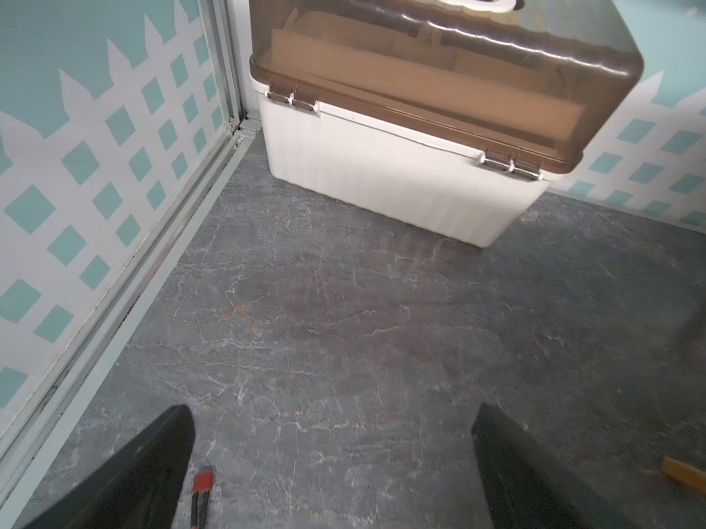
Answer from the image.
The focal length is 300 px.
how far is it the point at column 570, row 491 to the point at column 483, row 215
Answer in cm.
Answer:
about 29.9 cm
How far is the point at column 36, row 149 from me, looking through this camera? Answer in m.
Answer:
about 0.222 m
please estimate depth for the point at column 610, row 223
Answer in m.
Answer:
about 0.442 m
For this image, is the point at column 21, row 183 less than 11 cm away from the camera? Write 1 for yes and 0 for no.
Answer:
0
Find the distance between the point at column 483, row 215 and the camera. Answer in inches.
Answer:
about 13.1 in
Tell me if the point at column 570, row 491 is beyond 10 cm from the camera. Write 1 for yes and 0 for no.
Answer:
0
